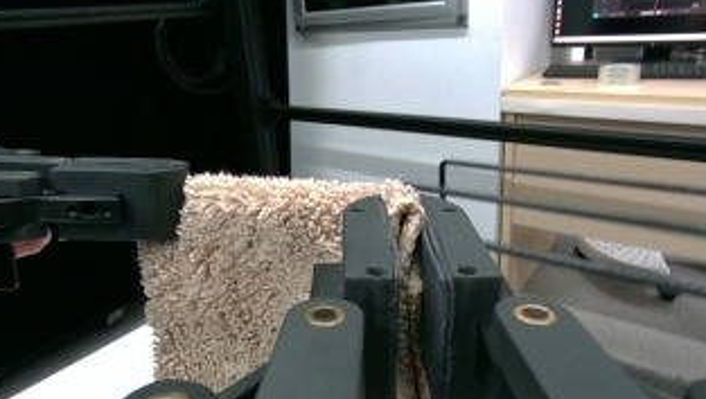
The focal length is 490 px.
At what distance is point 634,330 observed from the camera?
1.472 metres

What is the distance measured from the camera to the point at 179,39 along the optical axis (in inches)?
58.76

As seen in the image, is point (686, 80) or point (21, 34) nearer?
point (21, 34)

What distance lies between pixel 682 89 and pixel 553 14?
22.30 inches

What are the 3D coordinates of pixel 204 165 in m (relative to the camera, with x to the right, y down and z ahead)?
(-0.500, -0.113, 1.650)

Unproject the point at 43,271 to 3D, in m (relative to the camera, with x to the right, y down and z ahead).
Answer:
(-0.918, 0.215, 1.445)

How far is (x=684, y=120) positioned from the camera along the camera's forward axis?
1.118 metres

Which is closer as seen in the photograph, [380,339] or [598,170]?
[380,339]

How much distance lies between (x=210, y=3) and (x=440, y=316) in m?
1.557

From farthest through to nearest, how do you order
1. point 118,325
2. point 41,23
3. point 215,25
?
point 118,325 → point 215,25 → point 41,23

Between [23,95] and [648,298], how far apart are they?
1.934 m

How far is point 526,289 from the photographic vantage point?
173.6 centimetres

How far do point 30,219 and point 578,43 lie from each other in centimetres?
177.5

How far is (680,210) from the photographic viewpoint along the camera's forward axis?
122.8cm

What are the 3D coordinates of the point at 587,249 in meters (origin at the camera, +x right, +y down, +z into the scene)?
(0.873, 0.185, 1.808)

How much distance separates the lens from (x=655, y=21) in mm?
1465

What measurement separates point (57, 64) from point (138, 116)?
250 mm

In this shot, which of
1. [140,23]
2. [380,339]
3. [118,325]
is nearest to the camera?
[380,339]

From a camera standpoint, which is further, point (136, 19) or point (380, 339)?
point (136, 19)

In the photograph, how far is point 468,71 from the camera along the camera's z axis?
141.5 centimetres

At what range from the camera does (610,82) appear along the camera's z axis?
1.315m

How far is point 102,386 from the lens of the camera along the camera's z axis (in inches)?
20.63

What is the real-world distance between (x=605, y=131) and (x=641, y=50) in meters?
0.859
